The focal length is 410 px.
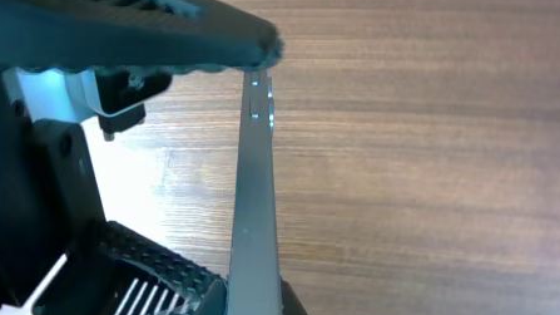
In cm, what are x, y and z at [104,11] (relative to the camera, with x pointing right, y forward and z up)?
(-3.5, 7.8, 2.9)

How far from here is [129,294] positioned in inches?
5.46

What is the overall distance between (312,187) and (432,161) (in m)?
0.12

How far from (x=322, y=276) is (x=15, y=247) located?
305 millimetres

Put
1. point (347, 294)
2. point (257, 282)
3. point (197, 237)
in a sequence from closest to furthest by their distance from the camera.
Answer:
point (257, 282)
point (347, 294)
point (197, 237)

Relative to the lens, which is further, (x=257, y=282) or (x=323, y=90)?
(x=323, y=90)

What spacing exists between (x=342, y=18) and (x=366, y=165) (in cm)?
18.5

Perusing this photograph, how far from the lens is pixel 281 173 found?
0.43 meters

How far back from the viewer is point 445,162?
0.42m

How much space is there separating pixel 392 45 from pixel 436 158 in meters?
0.14

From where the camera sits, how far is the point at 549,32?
0.46m

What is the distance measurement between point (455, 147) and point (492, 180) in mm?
46

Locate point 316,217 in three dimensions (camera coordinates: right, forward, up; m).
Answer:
(0.035, 0.408, -0.059)

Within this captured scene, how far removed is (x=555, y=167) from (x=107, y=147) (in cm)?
46.5

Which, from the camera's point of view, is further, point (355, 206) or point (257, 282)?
point (355, 206)

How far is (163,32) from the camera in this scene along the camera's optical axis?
0.08 metres

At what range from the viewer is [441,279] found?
382mm

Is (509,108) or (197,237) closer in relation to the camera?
(197,237)

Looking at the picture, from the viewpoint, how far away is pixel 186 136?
1.466 feet

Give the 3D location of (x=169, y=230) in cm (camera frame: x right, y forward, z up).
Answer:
(-11.4, 41.2, -7.5)

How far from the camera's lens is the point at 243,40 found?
8.6 centimetres

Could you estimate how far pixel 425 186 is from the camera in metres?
0.41

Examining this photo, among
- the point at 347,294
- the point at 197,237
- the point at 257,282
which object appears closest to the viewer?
the point at 257,282
